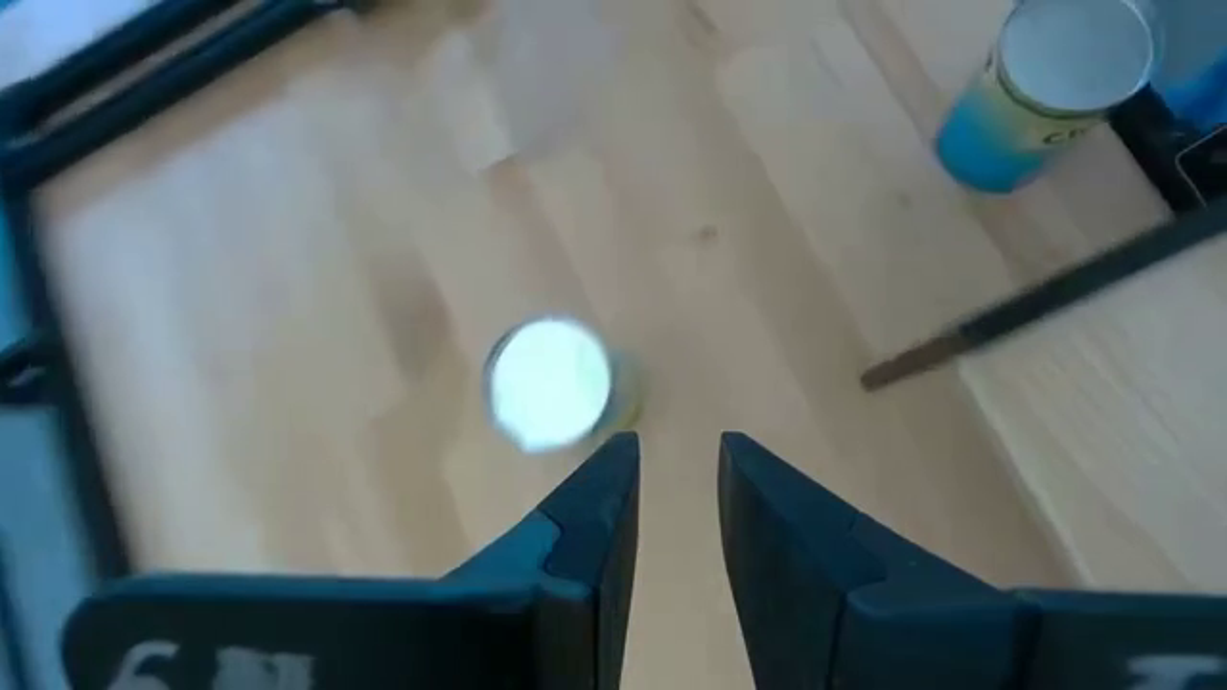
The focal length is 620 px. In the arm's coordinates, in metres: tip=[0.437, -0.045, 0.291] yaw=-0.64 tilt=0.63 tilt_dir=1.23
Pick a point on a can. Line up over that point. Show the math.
Can: at (1076, 54)
Where the gripper would land: (737, 494)
Gap right in the picture ≈ 0.172 m
Gap up in the picture ≈ 0.197 m
Picture right, in the arm's axes = (cos(yaw), sin(yaw)) = (cos(-0.64), sin(-0.64)) = (0.802, -0.597)
Picture up, in the arm's axes = (-sin(yaw), cos(yaw)) = (0.597, 0.802)
Move = gap right × picture right + gap up × picture up = 0.172 × (0.802, -0.597) + 0.197 × (0.597, 0.802) = (0.256, 0.055) m
New position = tip + move = (0.437, -0.045) + (0.256, 0.055) = (0.693, 0.010) m
Length of the move = √(0.256² + 0.055²) = 0.262 m
Already lined up (within 0.02 m)? 0.262 ≥ 0.02, so no
